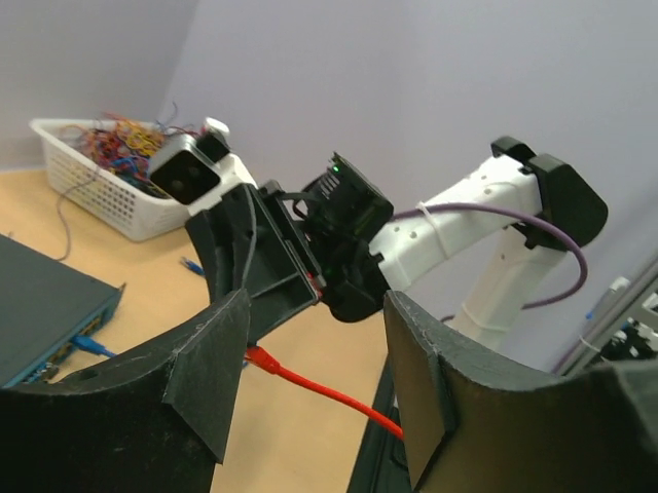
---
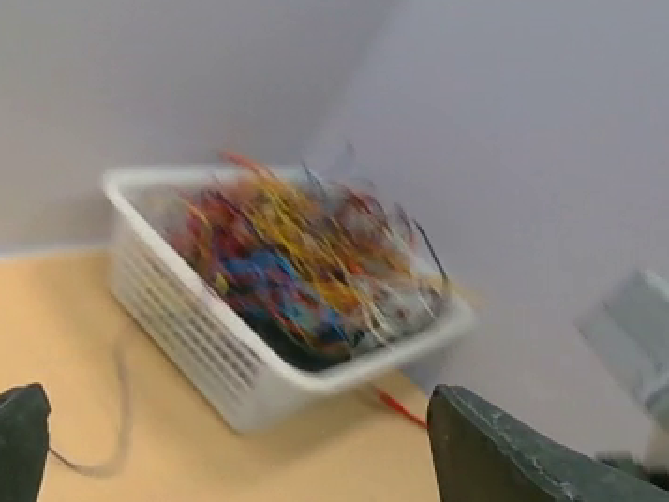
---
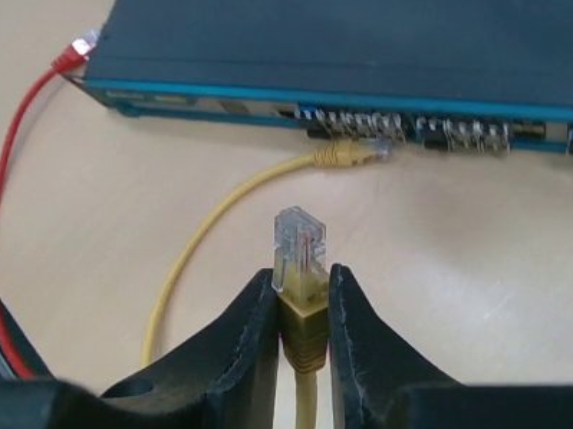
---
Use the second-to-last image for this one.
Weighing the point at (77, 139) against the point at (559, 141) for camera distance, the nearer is the point at (77, 139).
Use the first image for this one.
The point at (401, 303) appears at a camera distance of 4.9 inches.
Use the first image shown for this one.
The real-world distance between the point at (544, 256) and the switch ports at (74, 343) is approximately 20.2 inches.
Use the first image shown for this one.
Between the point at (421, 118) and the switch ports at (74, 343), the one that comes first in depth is the switch ports at (74, 343).
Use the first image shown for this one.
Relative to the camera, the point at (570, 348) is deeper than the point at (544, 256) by 14.6 inches.
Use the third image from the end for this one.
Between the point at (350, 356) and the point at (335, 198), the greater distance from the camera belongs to the point at (350, 356).
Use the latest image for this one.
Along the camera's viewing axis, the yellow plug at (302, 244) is 5.2 inches out.
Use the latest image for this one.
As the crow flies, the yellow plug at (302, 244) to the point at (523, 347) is 6.7 inches.
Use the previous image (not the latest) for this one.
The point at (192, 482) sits 20.5 inches from the camera.
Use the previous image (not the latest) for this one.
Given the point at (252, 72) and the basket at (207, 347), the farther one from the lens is the point at (252, 72).
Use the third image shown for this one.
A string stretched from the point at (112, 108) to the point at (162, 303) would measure 6.2 inches.
